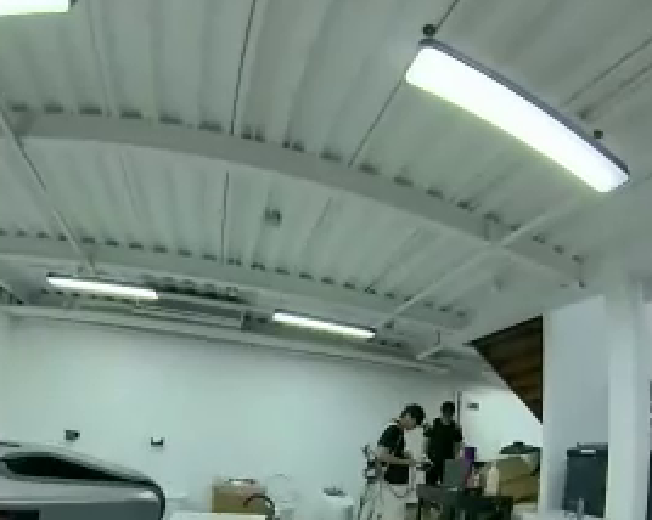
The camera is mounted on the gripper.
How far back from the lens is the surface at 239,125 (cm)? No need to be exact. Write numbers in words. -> Two hundred thirty-two centimetres.
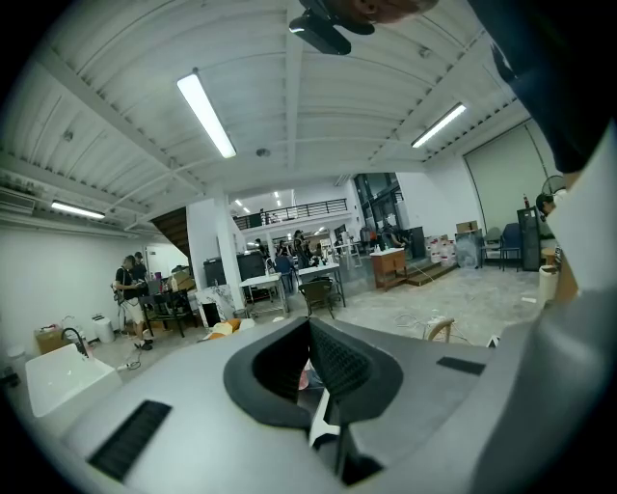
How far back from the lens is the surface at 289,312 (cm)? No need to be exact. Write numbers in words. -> Two hundred eighty-seven centimetres.
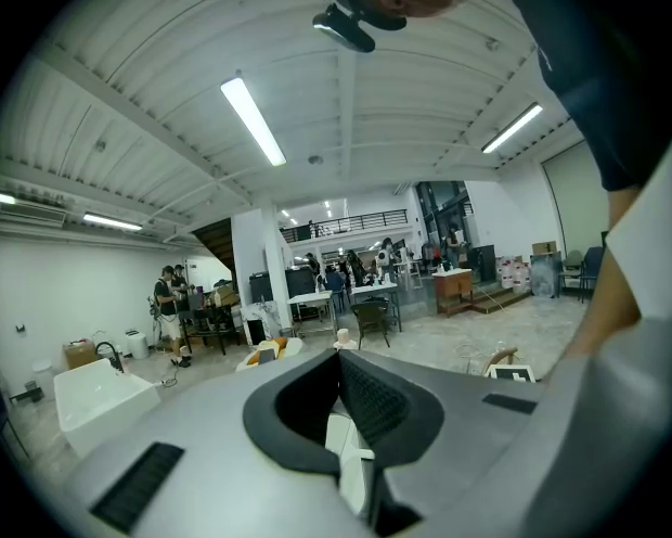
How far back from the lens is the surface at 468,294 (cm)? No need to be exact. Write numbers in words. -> Two hundred ninety-two centimetres.
